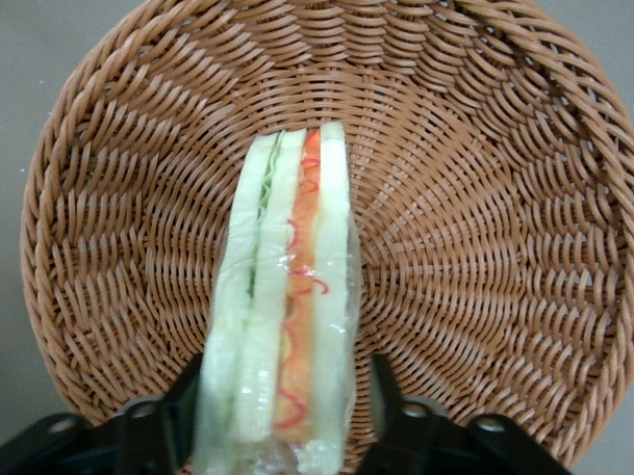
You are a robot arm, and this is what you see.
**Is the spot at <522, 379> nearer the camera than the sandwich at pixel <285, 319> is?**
No

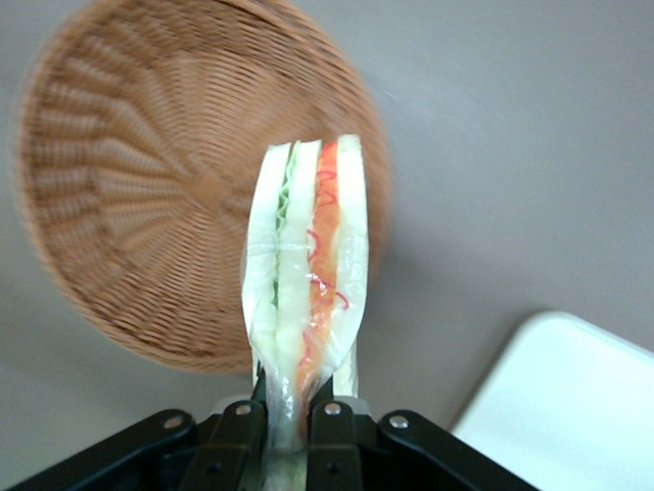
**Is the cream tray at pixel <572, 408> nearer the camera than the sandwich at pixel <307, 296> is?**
No

